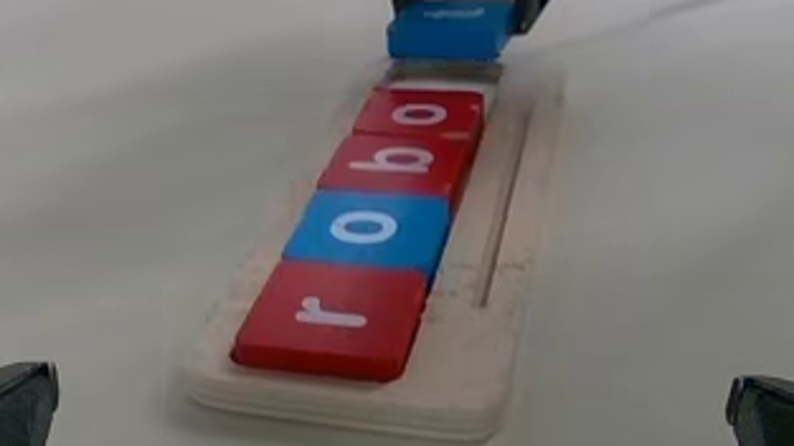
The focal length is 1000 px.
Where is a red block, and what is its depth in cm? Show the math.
Position in the image: (338, 323)
Endpoints: (251, 312), (417, 328)
Span in the image = √((417 − 251)² + (328 − 312)²) = 167 px
Physical span ≈ 3.5 cm
Distance from the camera = focal length × physical span ÷ span in the image = 1000 × 3.5 ÷ 167 = 21.0 cm
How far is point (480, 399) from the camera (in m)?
0.190
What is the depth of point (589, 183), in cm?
26.2
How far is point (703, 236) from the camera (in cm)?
23.7
